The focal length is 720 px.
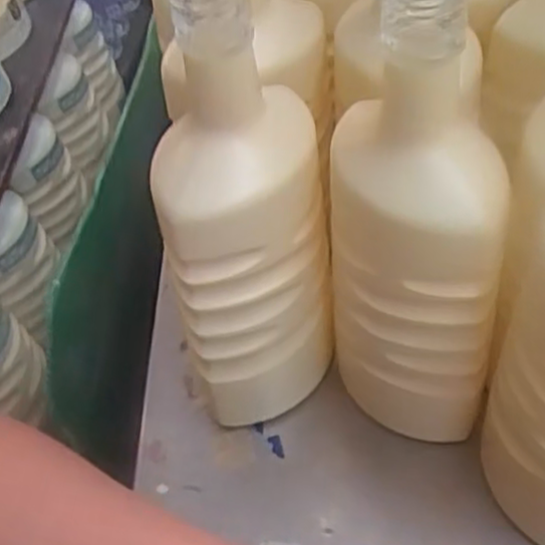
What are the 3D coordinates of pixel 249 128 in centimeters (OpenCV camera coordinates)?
(-1.0, -6.0, 30.0)

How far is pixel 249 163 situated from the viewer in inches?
11.97

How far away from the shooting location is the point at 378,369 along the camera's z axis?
37.4 centimetres

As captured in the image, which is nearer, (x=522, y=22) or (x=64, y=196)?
(x=522, y=22)

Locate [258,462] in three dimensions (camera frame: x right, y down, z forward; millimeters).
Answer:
(-8, 109, 418)

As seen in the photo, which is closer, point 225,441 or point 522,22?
point 522,22

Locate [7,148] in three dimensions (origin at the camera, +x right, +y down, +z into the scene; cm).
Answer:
(-21.0, -9.9, 57.9)

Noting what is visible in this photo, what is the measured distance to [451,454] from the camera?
1.336ft

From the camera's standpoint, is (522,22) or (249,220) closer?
(249,220)

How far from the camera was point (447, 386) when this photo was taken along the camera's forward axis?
0.36 m

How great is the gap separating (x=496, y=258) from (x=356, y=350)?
107mm

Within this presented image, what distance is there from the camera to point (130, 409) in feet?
1.84

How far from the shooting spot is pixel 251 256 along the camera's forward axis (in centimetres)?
32.7

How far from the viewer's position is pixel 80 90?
0.80 meters

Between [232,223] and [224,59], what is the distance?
0.225ft

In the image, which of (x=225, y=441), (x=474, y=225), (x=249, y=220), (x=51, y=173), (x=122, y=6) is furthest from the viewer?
(x=122, y=6)

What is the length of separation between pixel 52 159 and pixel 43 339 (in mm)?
182

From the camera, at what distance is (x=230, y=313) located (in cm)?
35.0

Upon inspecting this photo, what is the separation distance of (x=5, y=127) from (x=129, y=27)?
25.73 inches

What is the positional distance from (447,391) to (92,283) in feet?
1.03

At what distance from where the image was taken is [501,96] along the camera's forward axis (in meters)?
0.38

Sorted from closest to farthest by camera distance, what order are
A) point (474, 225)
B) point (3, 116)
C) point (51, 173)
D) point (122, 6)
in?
point (474, 225)
point (3, 116)
point (51, 173)
point (122, 6)

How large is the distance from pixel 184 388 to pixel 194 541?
0.19 metres
